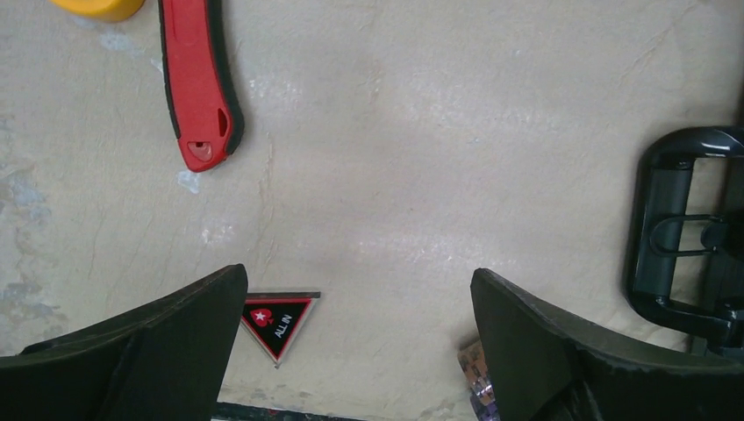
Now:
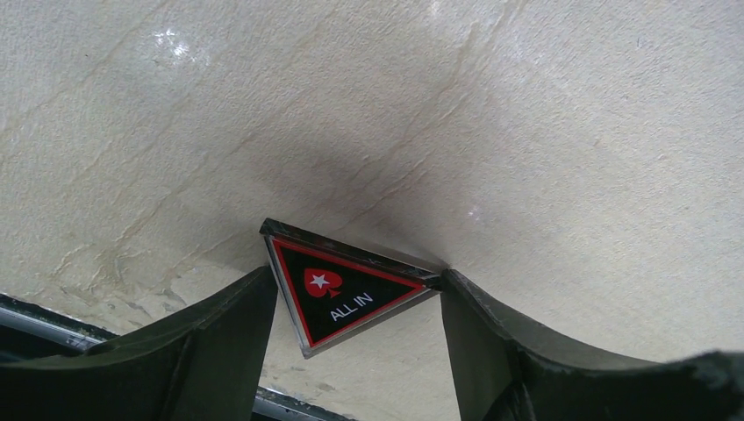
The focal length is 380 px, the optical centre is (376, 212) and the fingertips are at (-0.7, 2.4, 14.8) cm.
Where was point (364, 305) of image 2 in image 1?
[289, 322]
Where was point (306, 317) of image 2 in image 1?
[265, 340]
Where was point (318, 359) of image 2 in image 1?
[289, 372]
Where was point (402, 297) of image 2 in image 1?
[304, 310]
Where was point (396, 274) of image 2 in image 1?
[291, 301]
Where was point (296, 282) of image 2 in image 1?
[247, 324]
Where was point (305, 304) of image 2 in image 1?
[260, 333]
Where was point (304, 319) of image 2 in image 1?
[264, 342]
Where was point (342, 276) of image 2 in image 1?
[270, 309]
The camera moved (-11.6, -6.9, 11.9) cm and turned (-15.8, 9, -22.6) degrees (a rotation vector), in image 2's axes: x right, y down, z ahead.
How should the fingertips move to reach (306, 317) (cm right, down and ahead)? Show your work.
In image 1: (265, 340)
Lens distortion: small
Without the rotation = (265, 340) rotated by (15.8, -9, 22.6) degrees = (181, 173)
Shift in y = 173 - 317 = -144 px
Pixels from centre = 173 - 212 = -39 px
Depth = (focal length · move down - pixels from centre · move ahead) / shift = (380 · (-6.9) - (-39) · 11.9) / (-144) = (-2622 - (-464.1)) / (-144) = -2157.9 / (-144) = 15.0 cm
Right of the camera = (x - centre x) · depth / focal length = (306 - 376) · 15.0 / 380 = -2.8 cm
Down from the camera = (y - centre y) · depth / focal length = (317 - 212) · 15.0 / 380 = 4.1 cm
From the fingertips = (right, down, depth) - fingertips = (-2.8, 4.1, 15.0) - (-0.7, 2.4, 14.8) = (-2.1, 1.7, 0.2) cm
Between the fingers? maybe
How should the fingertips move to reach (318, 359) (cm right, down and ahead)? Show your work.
In image 1: (289, 372)
Lens distortion: small
Without the rotation = (289, 372) rotated by (15.8, -9, 22.6) degrees = (196, 211)
Shift in y = 211 - 359 = -148 px
Pixels from centre = 211 - 212 = -1 px
Depth = (focal length · move down - pixels from centre · move ahead) / shift = (380 · (-6.9) - (-1) · 11.9) / (-148) = (-2622 - (-11.9)) / (-148) = -2610.1 / (-148) = 17.6 cm
Right of the camera = (x - centre x) · depth / focal length = (318 - 376) · 17.6 / 380 = -2.7 cm
Down from the camera = (y - centre y) · depth / focal length = (359 - 212) · 17.6 / 380 = 6.8 cm
From the fingertips = (right, down, depth) - fingertips = (-2.7, 6.8, 17.6) - (-0.7, 2.4, 14.8) = (-2.0, 4.4, 2.8) cm
Between the fingers? no
